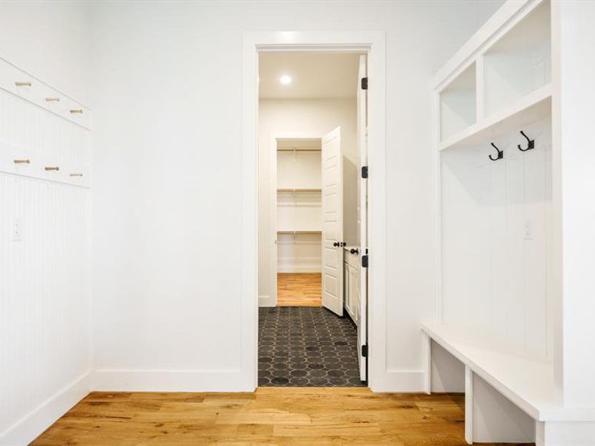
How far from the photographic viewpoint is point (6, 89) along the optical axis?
5.91 feet

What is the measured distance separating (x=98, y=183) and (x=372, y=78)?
2.02 meters

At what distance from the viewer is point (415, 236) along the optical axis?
2.57 m

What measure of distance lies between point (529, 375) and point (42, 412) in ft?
8.13

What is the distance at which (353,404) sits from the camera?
93.4 inches

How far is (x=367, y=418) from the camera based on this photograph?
2.21 m

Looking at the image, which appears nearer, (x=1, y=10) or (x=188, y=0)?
(x=1, y=10)

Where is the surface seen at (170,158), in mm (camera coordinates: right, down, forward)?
(-875, -443, 2584)

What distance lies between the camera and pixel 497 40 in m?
1.82

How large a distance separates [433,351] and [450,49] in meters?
2.05

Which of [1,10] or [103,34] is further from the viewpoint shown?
[103,34]

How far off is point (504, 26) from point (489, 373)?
1589 millimetres

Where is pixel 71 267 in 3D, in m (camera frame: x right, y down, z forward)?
(-1.42, 0.28, 2.36)

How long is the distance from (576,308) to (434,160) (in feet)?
4.38

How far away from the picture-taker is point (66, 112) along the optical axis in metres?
2.28

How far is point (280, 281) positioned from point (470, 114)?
543 centimetres

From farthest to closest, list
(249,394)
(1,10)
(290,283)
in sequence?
(290,283) → (249,394) → (1,10)

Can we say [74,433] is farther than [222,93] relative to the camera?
No

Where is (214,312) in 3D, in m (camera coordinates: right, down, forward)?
(-0.57, 0.62, 2.57)

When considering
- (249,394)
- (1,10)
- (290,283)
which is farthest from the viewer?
(290,283)

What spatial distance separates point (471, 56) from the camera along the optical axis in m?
2.05

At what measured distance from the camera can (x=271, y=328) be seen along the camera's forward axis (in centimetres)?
410

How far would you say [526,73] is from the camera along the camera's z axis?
1.93 meters
